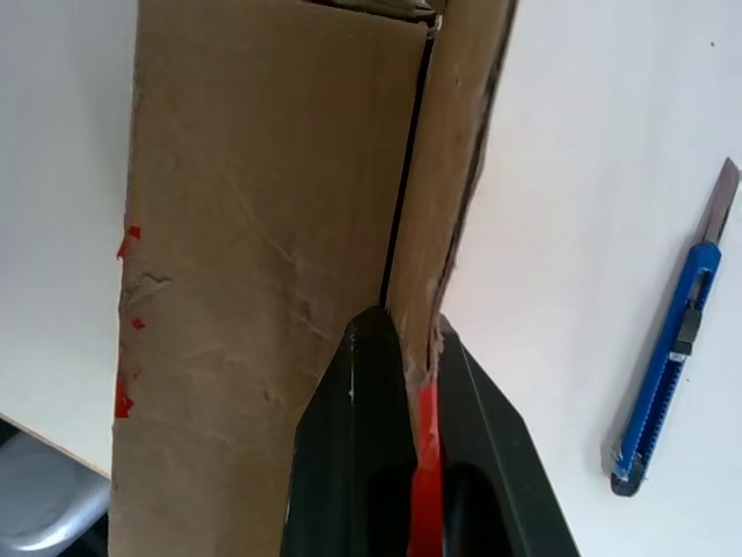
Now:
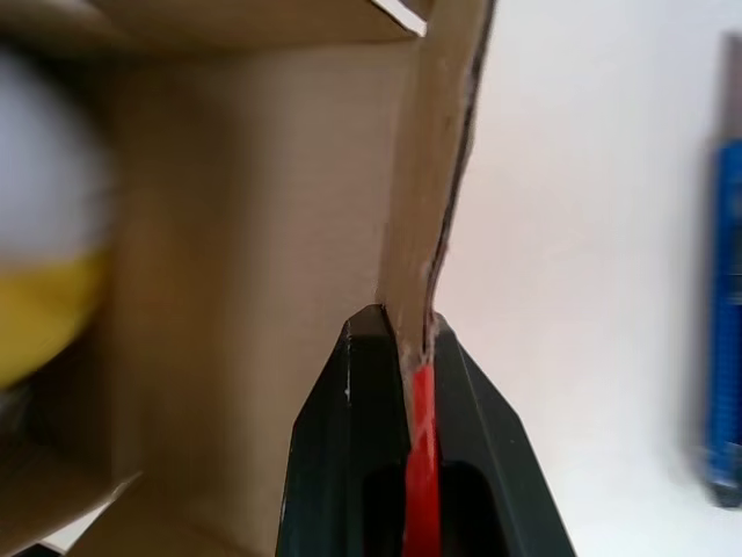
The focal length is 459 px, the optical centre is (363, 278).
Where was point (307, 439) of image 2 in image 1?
on the gripper
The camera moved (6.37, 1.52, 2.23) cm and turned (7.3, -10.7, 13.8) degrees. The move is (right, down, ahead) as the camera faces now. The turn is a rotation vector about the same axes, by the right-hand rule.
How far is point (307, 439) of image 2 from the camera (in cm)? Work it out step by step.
In image 1: it moves with the camera, so can't triangulate
Depth: about 6.4 cm
